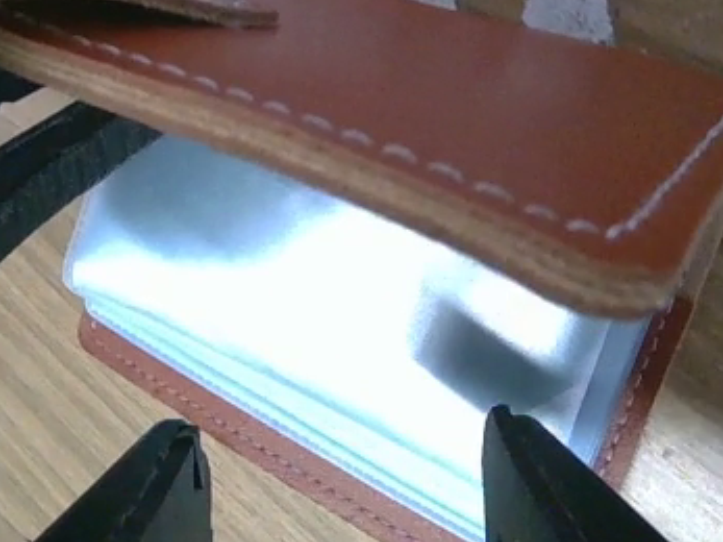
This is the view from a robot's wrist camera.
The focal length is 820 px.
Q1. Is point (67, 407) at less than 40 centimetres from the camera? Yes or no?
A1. yes

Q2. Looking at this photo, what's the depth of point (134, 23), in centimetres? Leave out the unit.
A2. 8.5

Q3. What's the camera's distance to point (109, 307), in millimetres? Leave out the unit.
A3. 147

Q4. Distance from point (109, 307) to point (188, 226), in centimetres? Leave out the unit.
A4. 2.7

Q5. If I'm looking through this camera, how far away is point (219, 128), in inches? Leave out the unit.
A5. 2.9

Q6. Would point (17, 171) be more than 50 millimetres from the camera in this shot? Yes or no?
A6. yes

